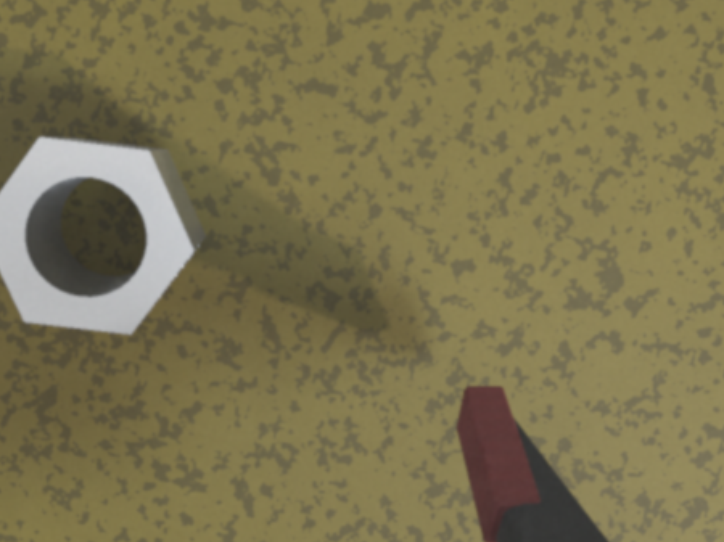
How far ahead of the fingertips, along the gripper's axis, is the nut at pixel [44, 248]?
1.8cm
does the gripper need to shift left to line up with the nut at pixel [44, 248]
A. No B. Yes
B
